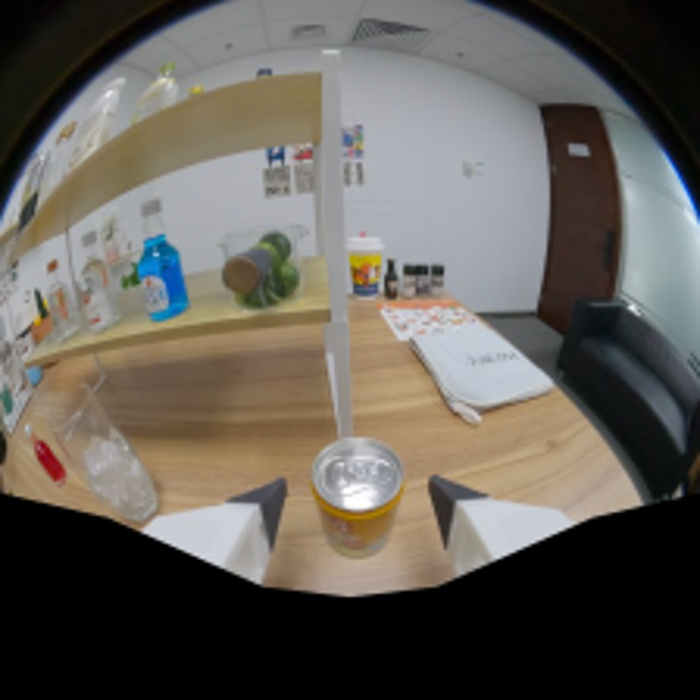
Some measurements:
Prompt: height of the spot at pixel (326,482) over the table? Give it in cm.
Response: Its height is 9.5 cm.

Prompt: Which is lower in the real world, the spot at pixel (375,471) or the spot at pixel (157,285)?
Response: It's the spot at pixel (375,471).

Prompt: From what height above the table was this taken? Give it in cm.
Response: It's 22.7 cm up.

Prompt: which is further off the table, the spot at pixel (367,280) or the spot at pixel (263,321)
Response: It's the spot at pixel (263,321).

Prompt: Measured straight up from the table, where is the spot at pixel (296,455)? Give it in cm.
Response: Its height is 0.0 cm.

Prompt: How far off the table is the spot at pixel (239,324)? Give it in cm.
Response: It's 15.5 cm up.

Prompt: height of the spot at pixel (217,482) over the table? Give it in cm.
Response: Its height is 0.0 cm.

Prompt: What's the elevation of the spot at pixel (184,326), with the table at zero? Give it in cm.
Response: Its height is 15.8 cm.

